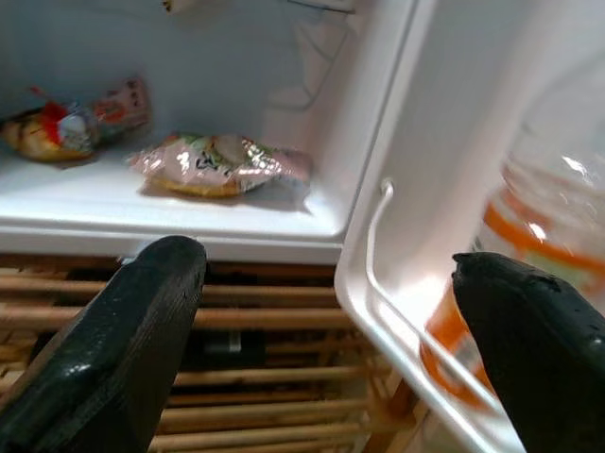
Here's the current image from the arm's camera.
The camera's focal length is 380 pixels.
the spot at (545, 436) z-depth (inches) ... 2.7
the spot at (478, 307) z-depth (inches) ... 3.5
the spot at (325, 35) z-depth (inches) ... 15.3
